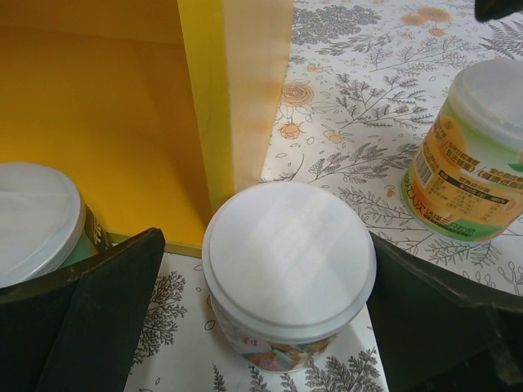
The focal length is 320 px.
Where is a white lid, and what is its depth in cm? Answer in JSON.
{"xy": [289, 257], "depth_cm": 11.3}
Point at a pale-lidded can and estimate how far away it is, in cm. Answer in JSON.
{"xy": [462, 183], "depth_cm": 17.6}
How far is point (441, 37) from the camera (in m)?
0.385
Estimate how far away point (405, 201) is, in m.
0.223
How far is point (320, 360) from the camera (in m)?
0.161
